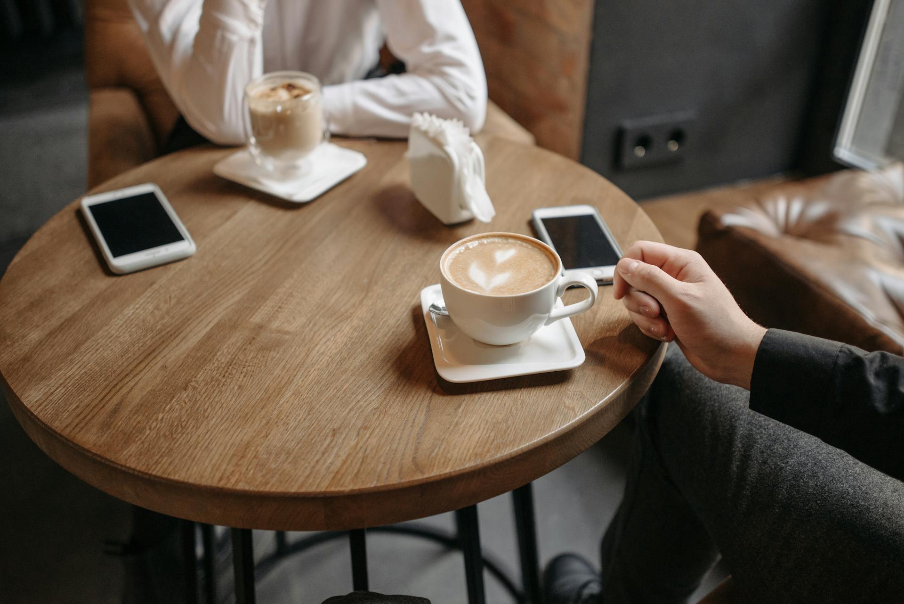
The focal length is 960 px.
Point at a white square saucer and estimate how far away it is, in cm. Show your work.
Pixel: (491, 357)
Edges: (428, 335), (583, 359)
Size in pixels = sqrt((583 - 428)**2 + (359 - 335)**2) = 157 px
True size ~ 12.6 cm
Distance from the camera = focal length * true size / size in pixels = 960 * 12.6 / 157 = 77.0 cm
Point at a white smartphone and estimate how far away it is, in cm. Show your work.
Pixel: (136, 228)
Edges: (81, 204), (193, 252)
Size in pixels = sqrt((193 - 81)**2 + (252 - 204)**2) = 122 px
True size ~ 11.7 cm
Distance from the camera = focal length * true size / size in pixels = 960 * 11.7 / 122 = 92.1 cm
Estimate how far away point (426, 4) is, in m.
1.158
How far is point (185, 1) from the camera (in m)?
1.153
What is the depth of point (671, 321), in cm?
77.9
